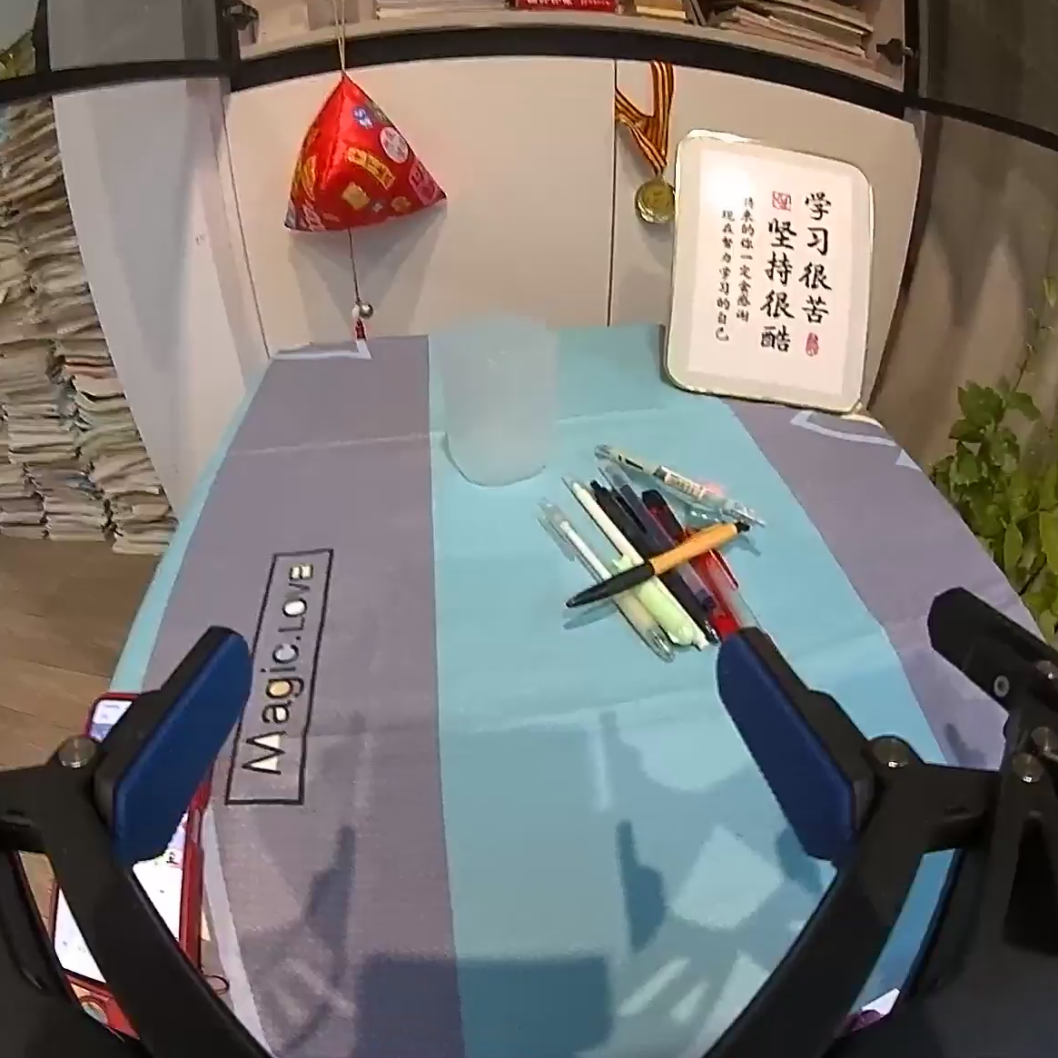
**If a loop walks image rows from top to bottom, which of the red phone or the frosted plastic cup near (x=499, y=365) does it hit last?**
the red phone

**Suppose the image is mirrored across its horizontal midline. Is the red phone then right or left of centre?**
left

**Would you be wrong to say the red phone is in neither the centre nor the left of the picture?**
yes

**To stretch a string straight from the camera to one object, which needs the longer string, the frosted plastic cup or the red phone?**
the frosted plastic cup

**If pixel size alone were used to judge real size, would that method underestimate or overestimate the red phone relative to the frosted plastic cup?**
overestimate

